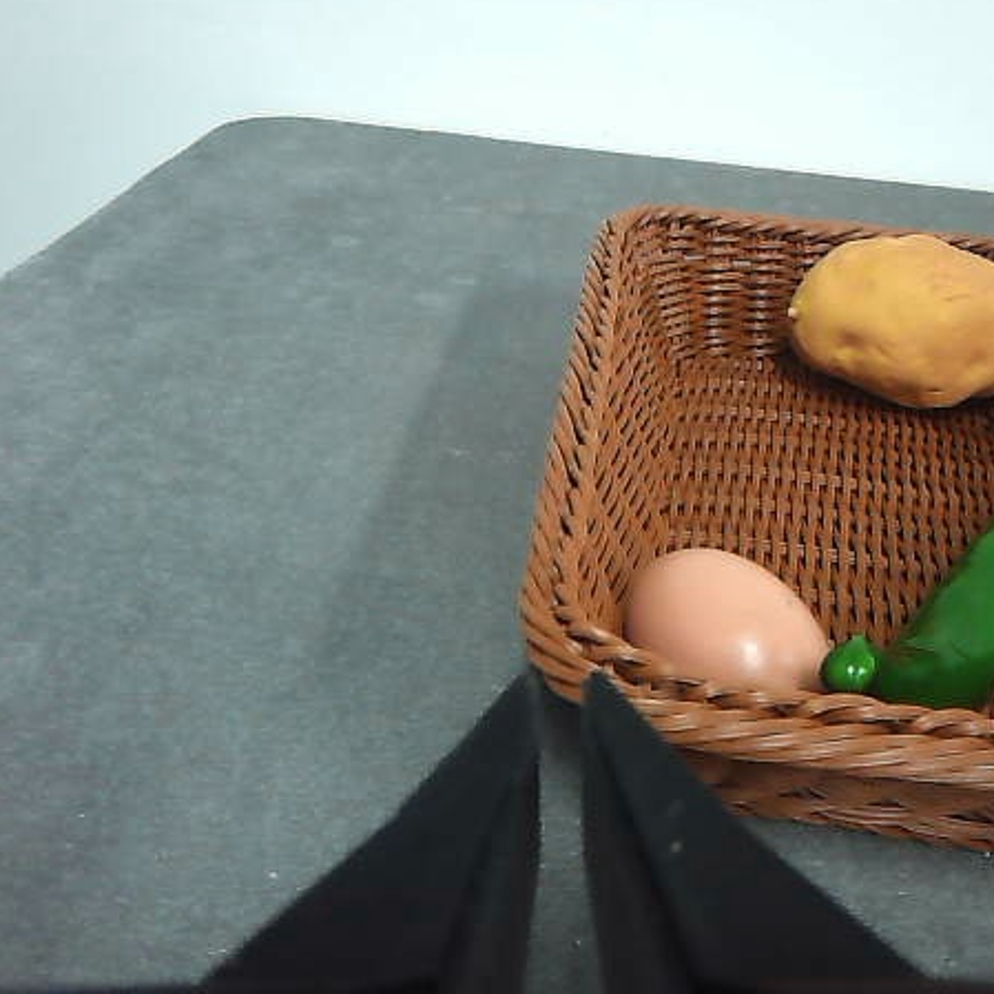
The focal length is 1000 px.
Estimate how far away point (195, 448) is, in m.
0.36
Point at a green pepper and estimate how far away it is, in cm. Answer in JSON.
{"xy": [988, 596], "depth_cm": 26.8}
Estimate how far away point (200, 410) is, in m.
0.38
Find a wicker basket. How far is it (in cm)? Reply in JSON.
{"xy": [601, 408], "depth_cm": 29.8}
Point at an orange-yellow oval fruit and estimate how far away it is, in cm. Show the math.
Pixel: (910, 319)
Endpoints: (879, 398), (947, 244)
Size in the image = √((947 − 879)² + (398 − 244)²) = 168 px
True size ≈ 6.2 cm
Distance from the camera = focal length × true size / size in the image = 1000 × 6.2 / 168 = 36.9 cm
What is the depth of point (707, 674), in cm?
23.2
